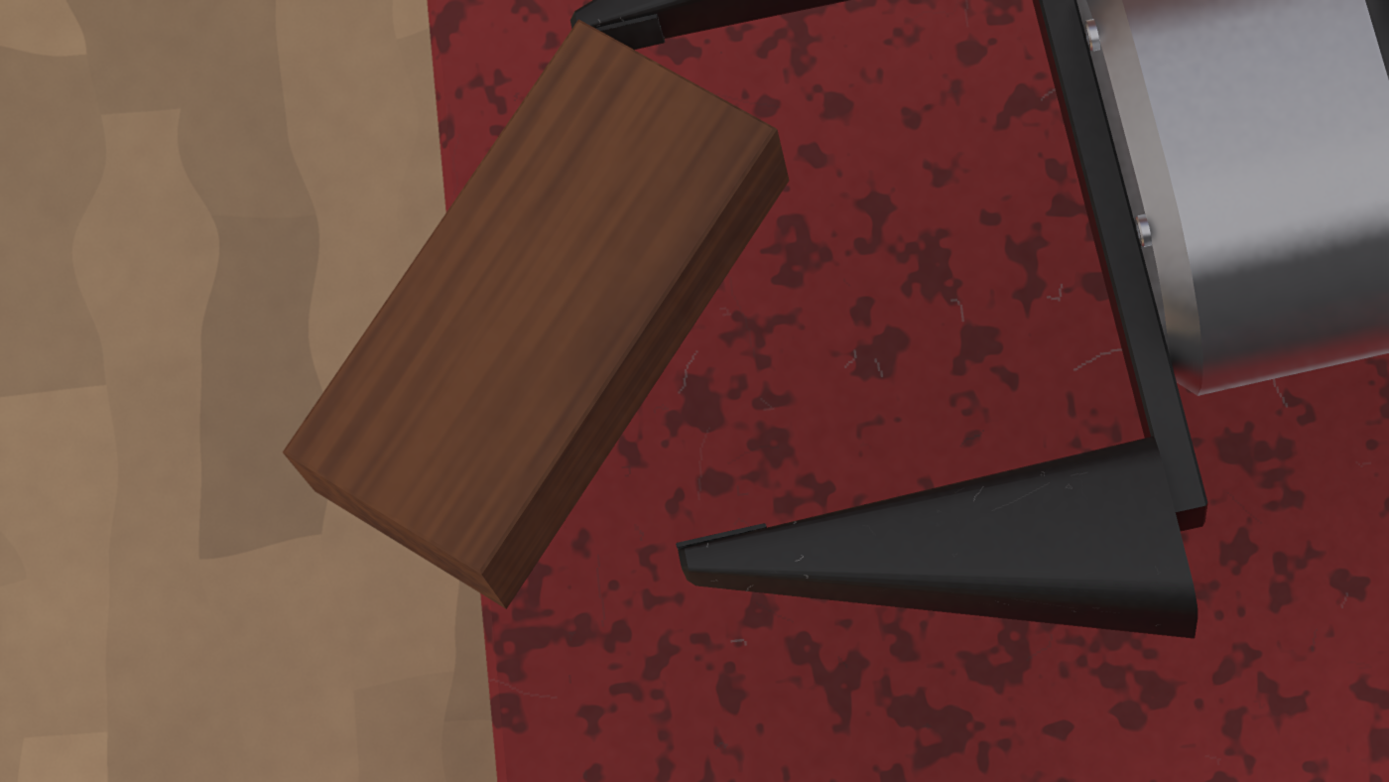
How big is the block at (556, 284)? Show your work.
Actual size ≈ 8.9 cm
Edges: (390, 537), (690, 81)
Apparent size = √((690 - 390)² + (537 - 81)²) = 546 px
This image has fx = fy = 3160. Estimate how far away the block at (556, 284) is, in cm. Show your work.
Distance = focal length · actual size / apparent size = 3160 · 8.9 / 546 = 51.5 cm
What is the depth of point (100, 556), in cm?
132.3
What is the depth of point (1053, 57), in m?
0.518
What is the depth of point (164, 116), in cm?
136.1
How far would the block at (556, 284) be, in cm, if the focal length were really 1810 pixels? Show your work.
Distance = focal length · actual size / apparent size = 1810 · 8.9 / 546 = 29.5 cm
